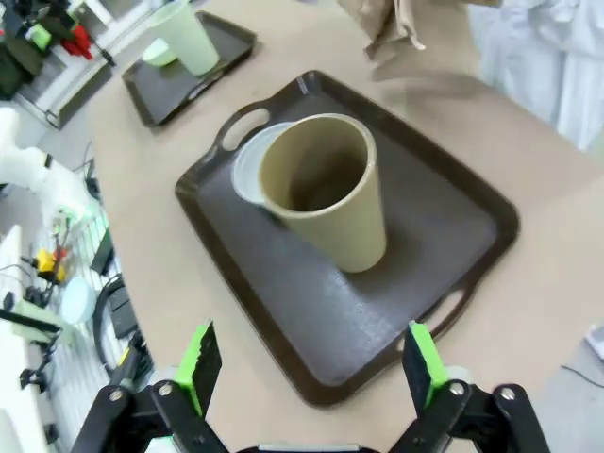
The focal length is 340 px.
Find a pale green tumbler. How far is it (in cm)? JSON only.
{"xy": [175, 24], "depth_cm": 51.0}
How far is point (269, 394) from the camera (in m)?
0.348
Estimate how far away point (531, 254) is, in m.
0.306
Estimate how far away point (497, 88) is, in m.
0.394
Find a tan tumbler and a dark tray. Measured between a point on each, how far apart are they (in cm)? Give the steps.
Tan tumbler: at (319, 178), depth ≈ 32.0 cm
Dark tray: at (332, 326), depth ≈ 35.1 cm
Offset across the image ≈ 14.9 cm
Depth offset = 35.1 - 32.0 = 3.1 cm
Total distance = sqrt(offset across the image^2 + depth offset^2) = sqrt(14.9^2 + 3.1^2) = 15.2 cm
